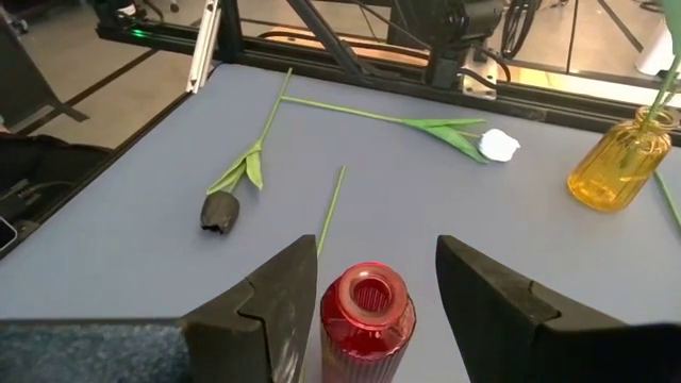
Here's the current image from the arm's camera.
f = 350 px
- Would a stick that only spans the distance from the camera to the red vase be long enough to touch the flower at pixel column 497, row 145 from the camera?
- no
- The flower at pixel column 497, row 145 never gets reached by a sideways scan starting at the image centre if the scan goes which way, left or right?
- left
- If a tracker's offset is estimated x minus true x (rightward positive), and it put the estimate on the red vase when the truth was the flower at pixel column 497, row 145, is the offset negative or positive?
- negative
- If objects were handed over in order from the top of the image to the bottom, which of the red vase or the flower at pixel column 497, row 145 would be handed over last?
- the red vase
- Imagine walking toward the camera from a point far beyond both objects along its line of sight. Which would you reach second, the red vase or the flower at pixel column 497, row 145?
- the red vase
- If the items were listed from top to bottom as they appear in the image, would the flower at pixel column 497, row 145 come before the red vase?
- yes
